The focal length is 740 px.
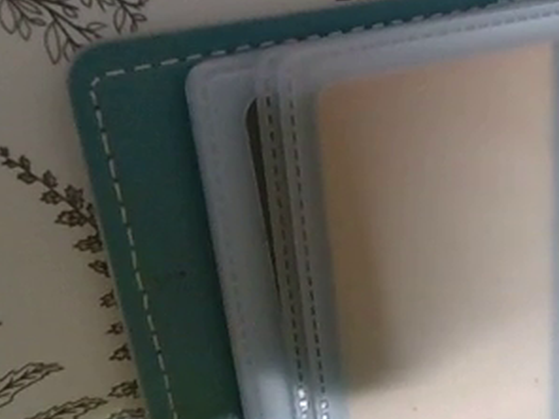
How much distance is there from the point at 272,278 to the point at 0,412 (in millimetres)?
38

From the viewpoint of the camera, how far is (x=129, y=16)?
88mm

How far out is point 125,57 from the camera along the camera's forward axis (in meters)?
0.089

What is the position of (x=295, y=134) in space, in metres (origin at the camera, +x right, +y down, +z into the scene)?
(0.002, -0.009, 0.086)

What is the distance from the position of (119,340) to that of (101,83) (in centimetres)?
3.4

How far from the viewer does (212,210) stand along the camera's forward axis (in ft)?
0.307

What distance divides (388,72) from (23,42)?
4.1 centimetres

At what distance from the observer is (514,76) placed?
0.310ft

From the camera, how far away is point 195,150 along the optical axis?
92 mm

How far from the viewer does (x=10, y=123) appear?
8.8cm

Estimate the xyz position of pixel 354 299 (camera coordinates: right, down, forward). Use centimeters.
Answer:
(1.0, 1.2, 9.5)

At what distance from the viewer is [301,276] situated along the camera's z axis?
0.093 m

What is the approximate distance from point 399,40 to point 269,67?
1.6 cm

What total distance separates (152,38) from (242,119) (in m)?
0.014

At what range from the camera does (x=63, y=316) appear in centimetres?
9.7

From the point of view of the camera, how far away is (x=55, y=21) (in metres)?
0.086

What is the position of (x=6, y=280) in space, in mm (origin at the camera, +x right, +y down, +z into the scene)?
(-32, 8, 94)

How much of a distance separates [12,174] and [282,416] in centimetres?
4.8
